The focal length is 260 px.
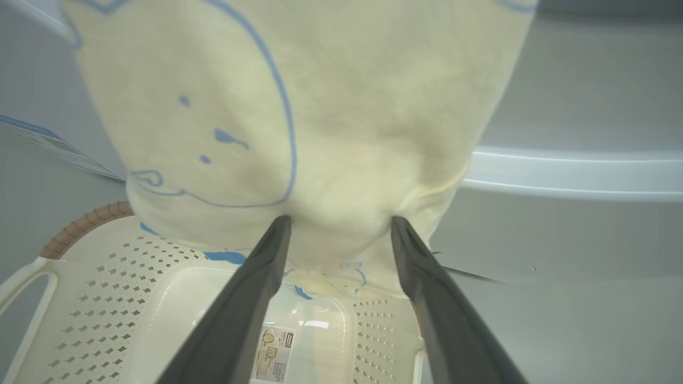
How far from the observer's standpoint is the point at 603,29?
0.251 ft

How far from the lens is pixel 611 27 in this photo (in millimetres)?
75

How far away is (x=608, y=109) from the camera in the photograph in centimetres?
9.8

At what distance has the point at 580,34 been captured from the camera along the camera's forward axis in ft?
0.261
